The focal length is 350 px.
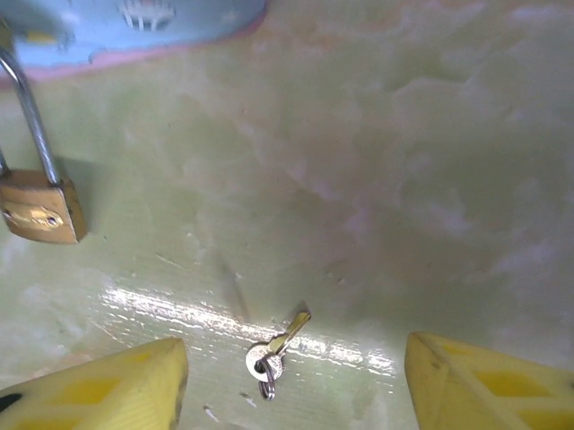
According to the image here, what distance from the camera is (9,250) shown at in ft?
0.50

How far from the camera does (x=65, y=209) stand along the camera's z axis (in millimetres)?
131

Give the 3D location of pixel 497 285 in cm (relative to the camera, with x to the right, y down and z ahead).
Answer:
(7.9, 2.7, 13.2)

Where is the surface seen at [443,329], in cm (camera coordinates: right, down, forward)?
(6.0, 4.4, 13.5)

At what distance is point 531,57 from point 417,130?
1.88 inches

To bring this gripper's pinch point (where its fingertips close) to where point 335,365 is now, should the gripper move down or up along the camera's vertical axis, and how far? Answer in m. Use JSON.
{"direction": "down", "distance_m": 0.024}

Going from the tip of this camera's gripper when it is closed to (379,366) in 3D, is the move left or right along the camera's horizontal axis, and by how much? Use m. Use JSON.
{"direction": "right", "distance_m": 0.034}

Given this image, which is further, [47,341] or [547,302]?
[47,341]

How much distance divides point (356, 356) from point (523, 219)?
0.08m

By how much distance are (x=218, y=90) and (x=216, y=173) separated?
3.3 centimetres

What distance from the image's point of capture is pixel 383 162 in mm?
134

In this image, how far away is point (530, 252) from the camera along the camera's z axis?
0.426 feet

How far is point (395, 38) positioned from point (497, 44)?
0.121ft

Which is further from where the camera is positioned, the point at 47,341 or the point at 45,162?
the point at 47,341

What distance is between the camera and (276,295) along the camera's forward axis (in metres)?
0.14

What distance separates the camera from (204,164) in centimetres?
14.1

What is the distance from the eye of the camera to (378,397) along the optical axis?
0.14 m

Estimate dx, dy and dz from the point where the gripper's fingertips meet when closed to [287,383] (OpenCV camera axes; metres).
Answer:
(-0.003, 0.032, 0.049)

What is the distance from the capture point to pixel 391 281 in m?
0.14

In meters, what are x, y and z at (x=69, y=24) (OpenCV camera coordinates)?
(-0.070, -0.061, 0.110)

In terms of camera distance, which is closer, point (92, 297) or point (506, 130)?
point (506, 130)

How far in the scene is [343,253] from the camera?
137 millimetres

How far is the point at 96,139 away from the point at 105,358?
0.331 feet

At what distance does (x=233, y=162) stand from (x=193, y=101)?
30 millimetres

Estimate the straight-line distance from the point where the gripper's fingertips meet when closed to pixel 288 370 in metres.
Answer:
0.06
